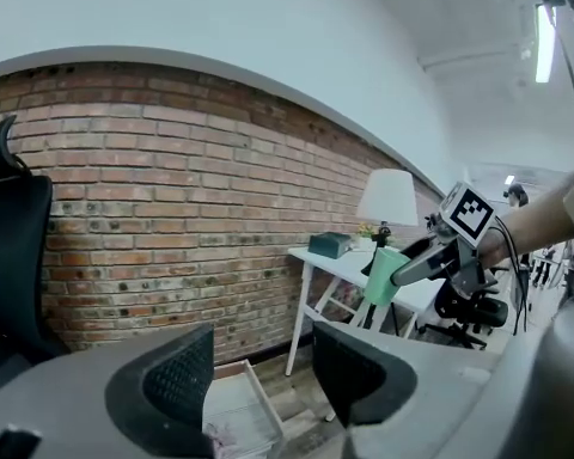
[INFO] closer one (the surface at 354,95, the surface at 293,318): the surface at 354,95
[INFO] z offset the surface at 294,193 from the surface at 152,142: 39 cm
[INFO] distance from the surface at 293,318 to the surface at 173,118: 119 cm
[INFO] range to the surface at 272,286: 91 cm
